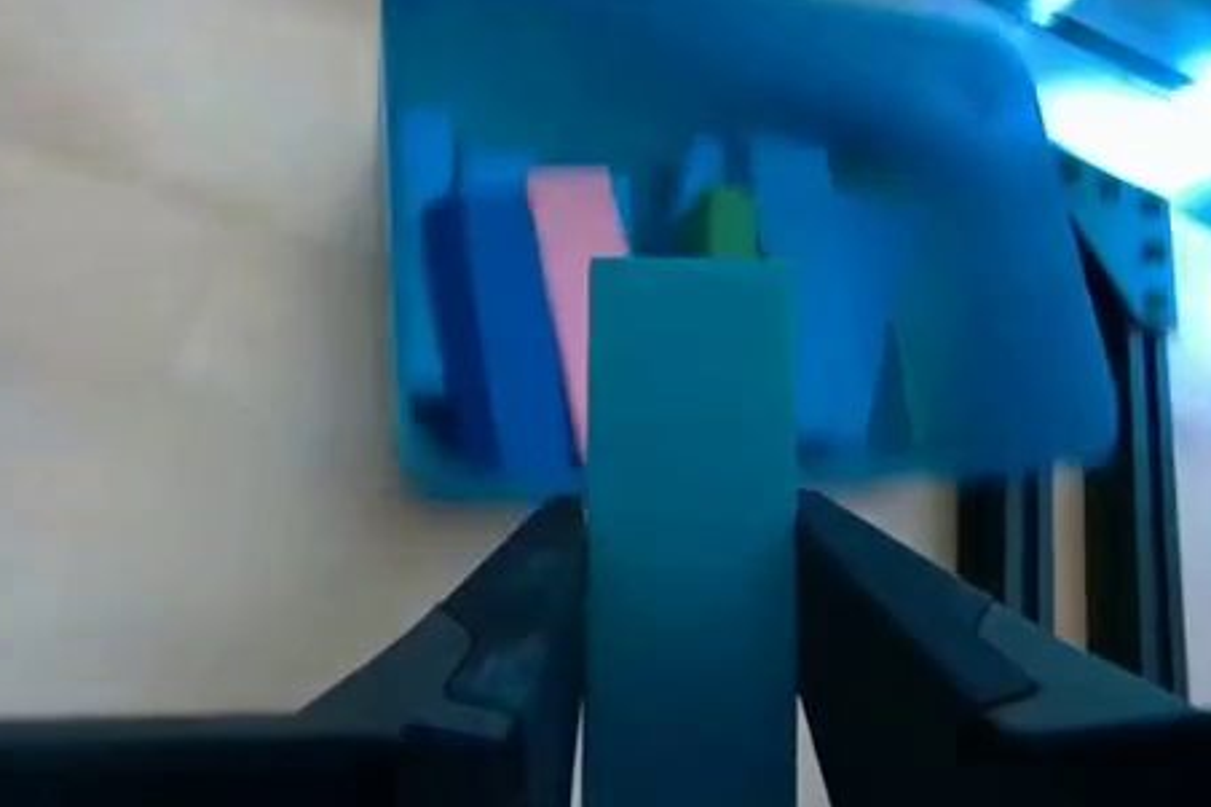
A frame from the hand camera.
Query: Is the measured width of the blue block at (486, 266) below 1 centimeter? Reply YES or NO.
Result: NO
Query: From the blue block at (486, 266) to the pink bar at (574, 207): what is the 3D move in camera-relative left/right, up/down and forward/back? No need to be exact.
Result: 2 centimeters to the right, 2 centimeters up and 2 centimeters forward
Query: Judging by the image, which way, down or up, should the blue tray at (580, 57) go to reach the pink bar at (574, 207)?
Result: down
